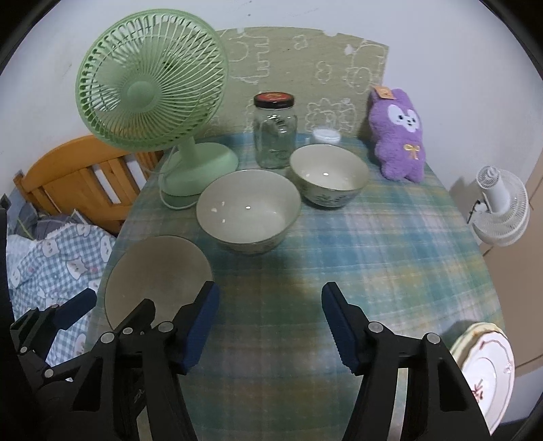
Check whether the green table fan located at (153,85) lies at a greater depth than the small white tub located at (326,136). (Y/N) N
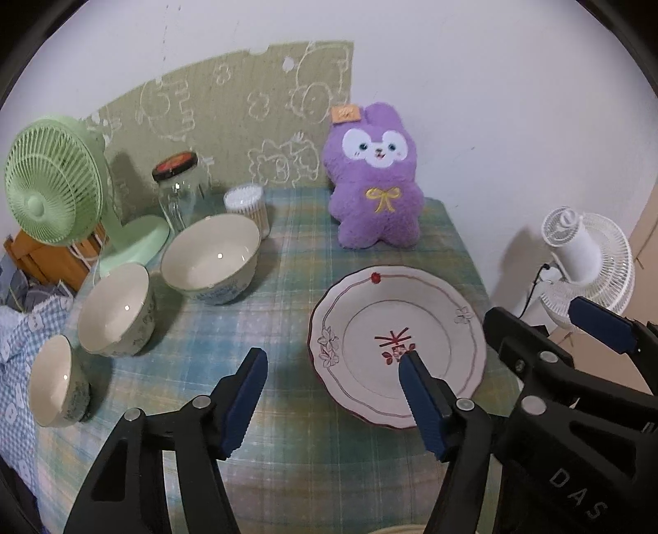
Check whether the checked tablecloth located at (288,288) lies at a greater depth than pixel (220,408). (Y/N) Y
